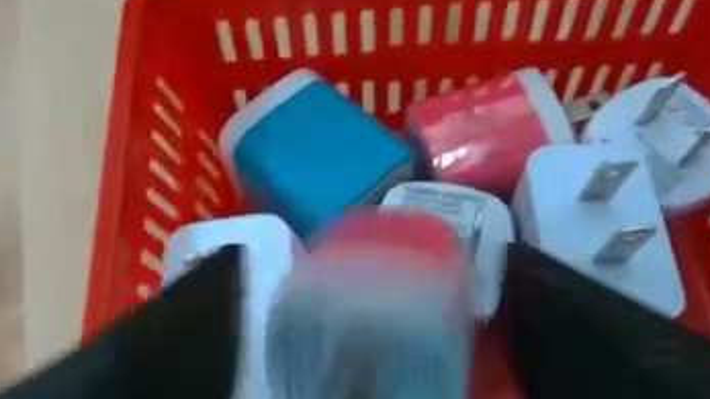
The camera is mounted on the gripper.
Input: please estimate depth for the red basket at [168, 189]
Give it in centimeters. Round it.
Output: Depth: 14 cm.
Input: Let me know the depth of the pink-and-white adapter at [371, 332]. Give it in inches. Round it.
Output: 3 in or so.
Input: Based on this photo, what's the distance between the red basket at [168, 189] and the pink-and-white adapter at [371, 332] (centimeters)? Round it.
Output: Estimated: 7 cm.
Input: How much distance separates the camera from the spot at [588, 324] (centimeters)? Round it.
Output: Somewhere near 8 cm.
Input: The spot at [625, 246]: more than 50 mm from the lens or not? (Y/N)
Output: Y
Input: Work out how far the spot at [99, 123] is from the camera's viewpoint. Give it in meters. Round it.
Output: Approximately 0.20 m.
